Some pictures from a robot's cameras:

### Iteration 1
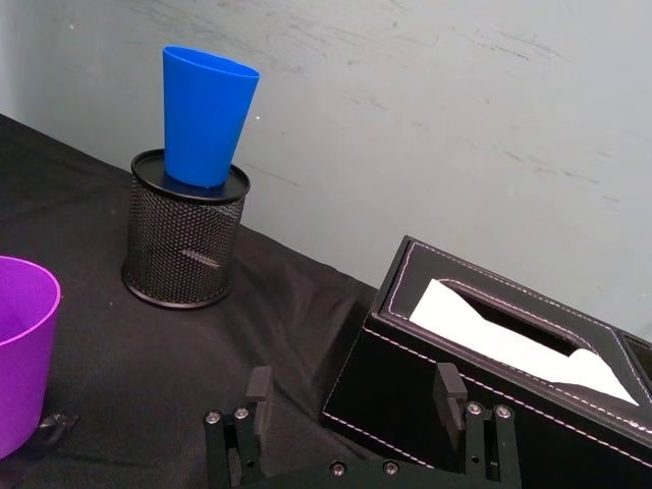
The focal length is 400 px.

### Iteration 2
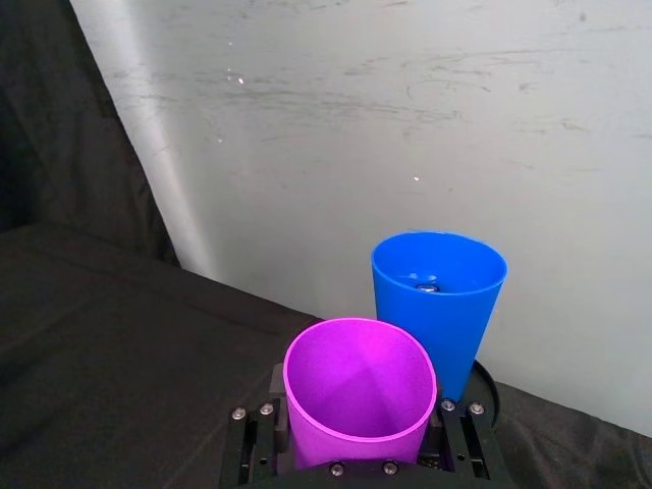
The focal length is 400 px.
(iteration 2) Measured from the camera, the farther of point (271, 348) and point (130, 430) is point (271, 348).
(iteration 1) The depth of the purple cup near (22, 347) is 154 mm.
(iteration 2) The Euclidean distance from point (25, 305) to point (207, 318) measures 249 mm.
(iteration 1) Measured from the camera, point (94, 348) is 257 mm away.
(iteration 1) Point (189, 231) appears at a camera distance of 275 mm.
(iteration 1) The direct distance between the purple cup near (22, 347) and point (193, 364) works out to 126 mm.
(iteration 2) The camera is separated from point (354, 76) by 583 mm.
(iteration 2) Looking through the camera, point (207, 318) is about 444 mm away.
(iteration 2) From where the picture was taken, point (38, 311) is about 484 mm away.
